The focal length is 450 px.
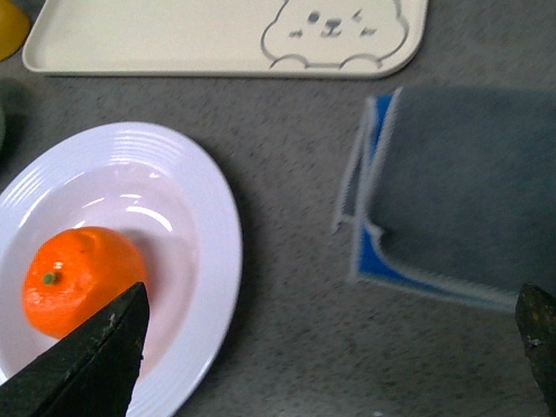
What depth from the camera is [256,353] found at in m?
0.28

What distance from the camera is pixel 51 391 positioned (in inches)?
2.69

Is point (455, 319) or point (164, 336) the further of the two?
point (164, 336)

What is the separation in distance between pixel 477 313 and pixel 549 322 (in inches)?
6.76

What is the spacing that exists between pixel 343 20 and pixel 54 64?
288 mm

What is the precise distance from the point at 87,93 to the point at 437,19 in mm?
312

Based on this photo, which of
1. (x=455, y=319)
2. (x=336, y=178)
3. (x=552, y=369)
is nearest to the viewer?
(x=552, y=369)

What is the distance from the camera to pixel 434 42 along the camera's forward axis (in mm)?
319

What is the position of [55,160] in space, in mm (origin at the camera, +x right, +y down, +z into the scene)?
(-172, -38, 347)

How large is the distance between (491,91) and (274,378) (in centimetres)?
22.0

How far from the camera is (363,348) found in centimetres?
26.0

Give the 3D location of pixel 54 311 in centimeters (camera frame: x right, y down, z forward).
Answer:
(-12.9, 6.0, 26.3)

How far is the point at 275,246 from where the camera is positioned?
0.986ft

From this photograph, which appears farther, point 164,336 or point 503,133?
point 164,336

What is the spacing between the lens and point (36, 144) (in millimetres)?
410

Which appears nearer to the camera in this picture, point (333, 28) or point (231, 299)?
point (231, 299)

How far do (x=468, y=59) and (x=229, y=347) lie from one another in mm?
254

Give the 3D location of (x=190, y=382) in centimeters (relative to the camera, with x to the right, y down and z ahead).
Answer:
(-4.8, 9.6, 25.1)

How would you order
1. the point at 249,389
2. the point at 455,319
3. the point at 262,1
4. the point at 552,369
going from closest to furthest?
1. the point at 552,369
2. the point at 455,319
3. the point at 249,389
4. the point at 262,1

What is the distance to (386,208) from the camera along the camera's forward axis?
10.55 inches

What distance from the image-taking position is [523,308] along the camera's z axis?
0.322 feet

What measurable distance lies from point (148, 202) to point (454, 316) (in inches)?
8.75

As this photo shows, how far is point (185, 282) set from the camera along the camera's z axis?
30.1 centimetres
